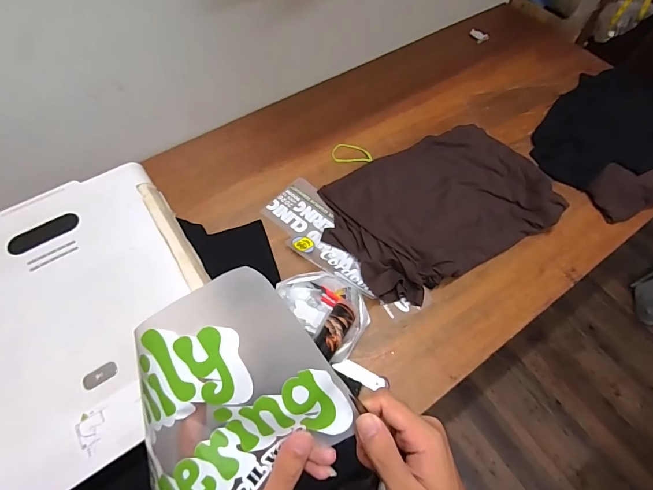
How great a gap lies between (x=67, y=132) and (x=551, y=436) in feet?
6.155

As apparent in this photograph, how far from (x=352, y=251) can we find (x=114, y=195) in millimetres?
505

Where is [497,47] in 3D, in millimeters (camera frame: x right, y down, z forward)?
(587, -681, 1260)

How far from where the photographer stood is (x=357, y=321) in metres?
0.759

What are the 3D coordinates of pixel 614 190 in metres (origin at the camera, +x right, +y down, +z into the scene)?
(0.708, -0.133, 0.901)

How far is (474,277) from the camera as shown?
85.1 centimetres

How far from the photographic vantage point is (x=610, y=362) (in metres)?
1.508

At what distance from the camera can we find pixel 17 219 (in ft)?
2.253

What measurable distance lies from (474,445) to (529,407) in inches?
11.32

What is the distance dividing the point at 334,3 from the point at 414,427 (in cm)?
123.6

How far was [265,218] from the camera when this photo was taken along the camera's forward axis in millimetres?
910

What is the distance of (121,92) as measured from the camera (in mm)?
907

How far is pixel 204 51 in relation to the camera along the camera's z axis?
1.012 m

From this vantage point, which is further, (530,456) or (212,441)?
(530,456)

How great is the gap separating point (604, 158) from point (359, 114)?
669mm

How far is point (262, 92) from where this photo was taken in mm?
1158

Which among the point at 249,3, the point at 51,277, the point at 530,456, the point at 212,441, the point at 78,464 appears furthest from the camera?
the point at 530,456

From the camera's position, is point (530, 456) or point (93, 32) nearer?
point (93, 32)

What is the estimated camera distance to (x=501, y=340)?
0.778 meters

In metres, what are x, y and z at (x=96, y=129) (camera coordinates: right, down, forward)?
(-0.580, -0.292, 0.923)

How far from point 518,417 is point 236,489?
1531 millimetres

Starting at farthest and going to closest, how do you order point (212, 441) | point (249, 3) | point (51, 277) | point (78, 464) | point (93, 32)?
point (249, 3) > point (93, 32) > point (51, 277) > point (78, 464) > point (212, 441)
